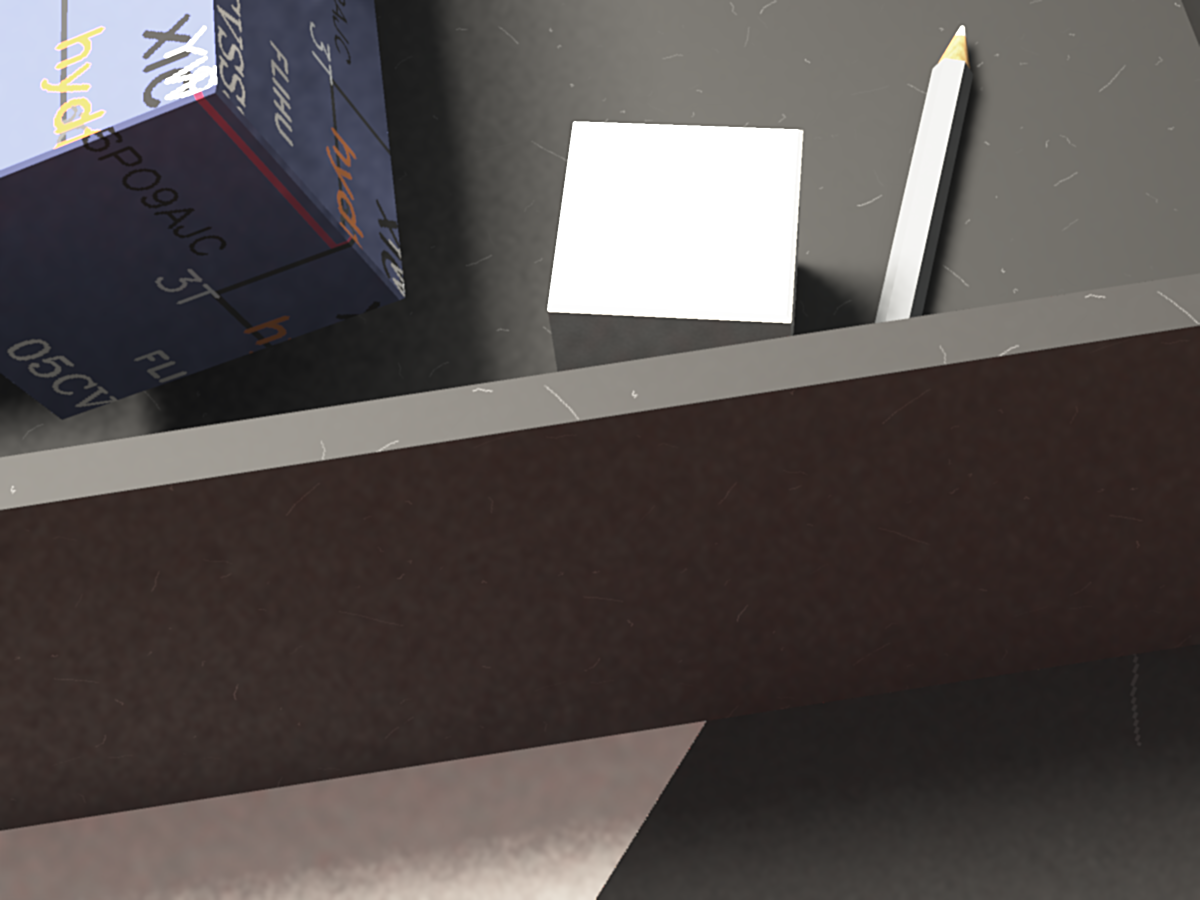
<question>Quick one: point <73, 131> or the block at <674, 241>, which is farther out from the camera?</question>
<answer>the block at <674, 241></answer>
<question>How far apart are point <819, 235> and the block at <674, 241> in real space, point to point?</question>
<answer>6.6 cm</answer>
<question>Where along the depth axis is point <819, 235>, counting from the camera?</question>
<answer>42.7 cm</answer>
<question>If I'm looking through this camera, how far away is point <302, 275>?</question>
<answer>35.5 cm</answer>
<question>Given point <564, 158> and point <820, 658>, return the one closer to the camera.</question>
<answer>point <820, 658></answer>
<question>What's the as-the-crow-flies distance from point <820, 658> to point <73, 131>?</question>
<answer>16.3 cm</answer>
